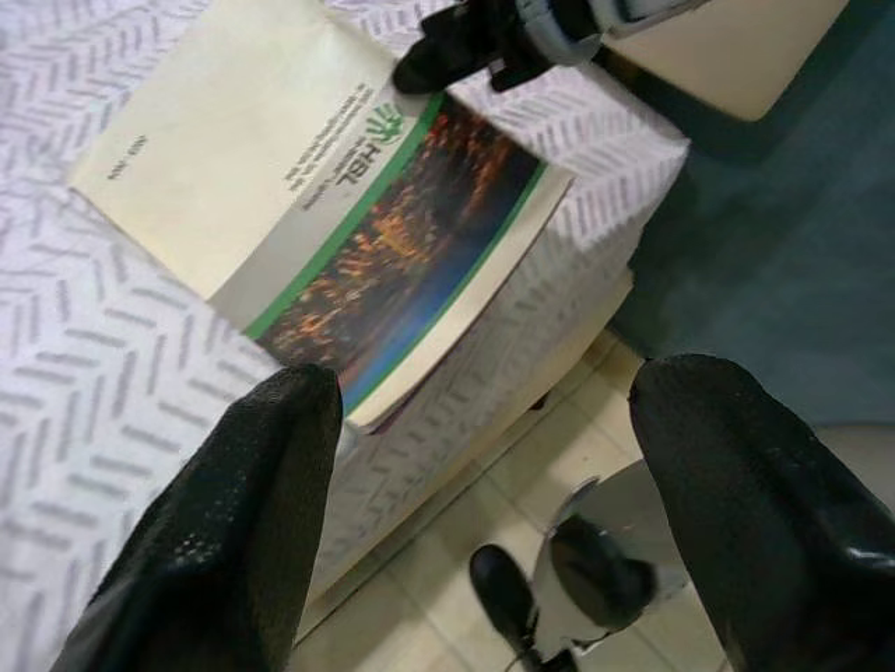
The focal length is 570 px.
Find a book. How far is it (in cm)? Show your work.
Pixel: (350, 217)
Opposite edges: (218, 310), (398, 94)
Size in pixels = sqrt((398 - 218)^2 + (310 - 94)^2) = 281 px
Real size ≈ 17.7 cm
Distance from the camera = focal length * real size / size in pixels = 570 * 17.7 / 281 = 35.9 cm
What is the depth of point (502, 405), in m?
0.568
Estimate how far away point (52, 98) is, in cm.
42.7
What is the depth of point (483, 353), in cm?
41.2
